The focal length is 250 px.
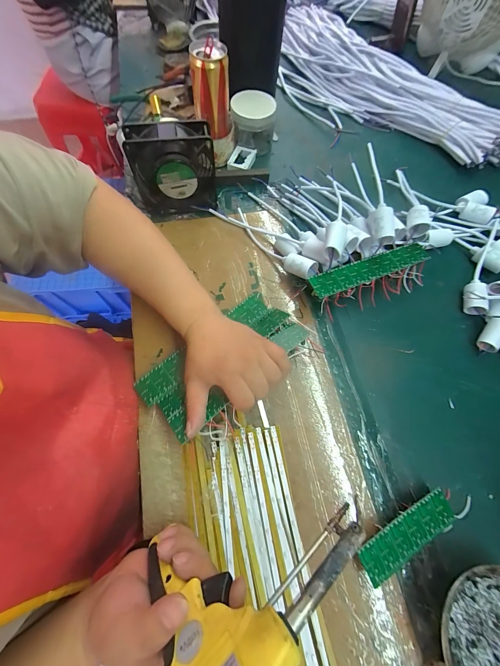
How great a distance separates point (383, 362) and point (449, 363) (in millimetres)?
94

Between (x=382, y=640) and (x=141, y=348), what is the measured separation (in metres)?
0.414

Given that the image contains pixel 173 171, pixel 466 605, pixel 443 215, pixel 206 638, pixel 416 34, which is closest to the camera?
pixel 206 638

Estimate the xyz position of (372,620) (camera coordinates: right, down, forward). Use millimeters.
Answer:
(124, 292, 255)

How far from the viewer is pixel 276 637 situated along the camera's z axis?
160mm

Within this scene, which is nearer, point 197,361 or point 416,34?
point 197,361

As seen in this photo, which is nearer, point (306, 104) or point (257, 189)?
point (257, 189)

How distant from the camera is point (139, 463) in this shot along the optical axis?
0.991 ft

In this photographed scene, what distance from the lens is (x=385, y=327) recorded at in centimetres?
37.9

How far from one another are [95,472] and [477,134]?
0.814 meters

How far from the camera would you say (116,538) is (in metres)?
0.292

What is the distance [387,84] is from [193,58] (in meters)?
0.427

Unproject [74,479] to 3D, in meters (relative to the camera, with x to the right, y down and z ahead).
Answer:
(-0.161, 0.134, 0.230)

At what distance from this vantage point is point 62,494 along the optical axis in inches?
8.64

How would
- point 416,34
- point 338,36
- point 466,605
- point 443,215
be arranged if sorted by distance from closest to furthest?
point 466,605, point 443,215, point 338,36, point 416,34

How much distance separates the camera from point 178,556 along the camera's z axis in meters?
0.220

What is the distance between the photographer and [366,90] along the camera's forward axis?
0.536m

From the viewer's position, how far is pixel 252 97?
0.456 meters

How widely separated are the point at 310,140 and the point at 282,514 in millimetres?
662

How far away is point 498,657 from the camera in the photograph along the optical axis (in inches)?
9.67

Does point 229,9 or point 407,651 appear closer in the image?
point 407,651

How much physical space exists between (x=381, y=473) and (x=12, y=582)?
0.355m

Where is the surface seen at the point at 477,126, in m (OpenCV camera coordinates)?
(0.436, -0.394, 0.480)
